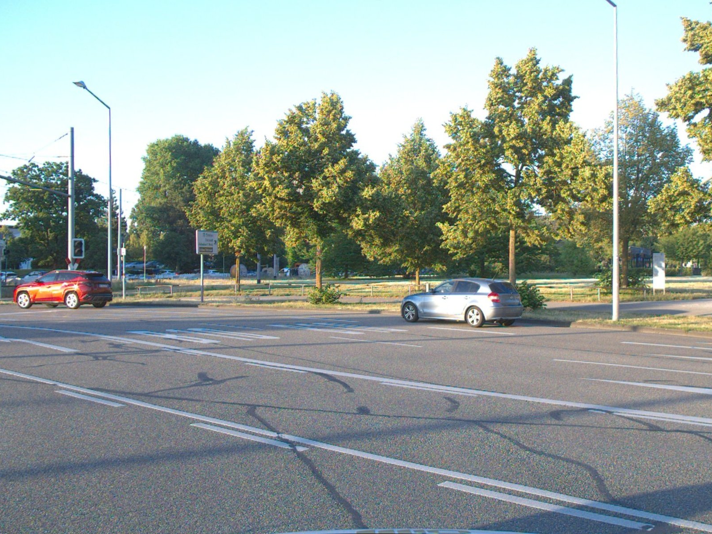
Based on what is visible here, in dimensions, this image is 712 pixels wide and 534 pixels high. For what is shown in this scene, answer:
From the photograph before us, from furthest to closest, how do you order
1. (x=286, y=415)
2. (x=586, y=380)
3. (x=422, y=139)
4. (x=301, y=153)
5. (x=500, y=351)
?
1. (x=422, y=139)
2. (x=301, y=153)
3. (x=500, y=351)
4. (x=586, y=380)
5. (x=286, y=415)

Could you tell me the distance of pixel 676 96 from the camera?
2019 cm

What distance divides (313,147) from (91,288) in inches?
480

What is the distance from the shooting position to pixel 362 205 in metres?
32.4

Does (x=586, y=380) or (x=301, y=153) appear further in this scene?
(x=301, y=153)

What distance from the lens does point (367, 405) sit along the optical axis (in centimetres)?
838

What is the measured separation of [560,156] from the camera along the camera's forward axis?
24.8 meters

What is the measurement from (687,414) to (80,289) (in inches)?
1111

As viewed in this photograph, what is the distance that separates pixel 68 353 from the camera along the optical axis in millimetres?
13469

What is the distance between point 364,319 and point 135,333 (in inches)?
332

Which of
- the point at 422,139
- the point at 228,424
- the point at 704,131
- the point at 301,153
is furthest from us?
the point at 422,139

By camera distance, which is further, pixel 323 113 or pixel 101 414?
pixel 323 113

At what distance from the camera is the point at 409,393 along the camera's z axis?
913cm

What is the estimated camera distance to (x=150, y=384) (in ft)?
32.1

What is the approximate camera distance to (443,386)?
32.0ft

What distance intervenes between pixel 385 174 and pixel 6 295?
86.0 feet

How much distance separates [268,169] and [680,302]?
1813 cm

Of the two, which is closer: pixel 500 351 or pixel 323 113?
pixel 500 351

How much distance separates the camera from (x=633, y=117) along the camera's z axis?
32039mm

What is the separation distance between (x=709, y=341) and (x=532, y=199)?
9855 millimetres

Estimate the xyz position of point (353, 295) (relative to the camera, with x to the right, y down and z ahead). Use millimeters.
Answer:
(-154, 1506, 40039)

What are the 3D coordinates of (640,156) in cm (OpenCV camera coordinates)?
(1252, -463, 3128)

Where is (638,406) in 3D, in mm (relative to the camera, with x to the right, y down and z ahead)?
(3360, 1586, 8472)
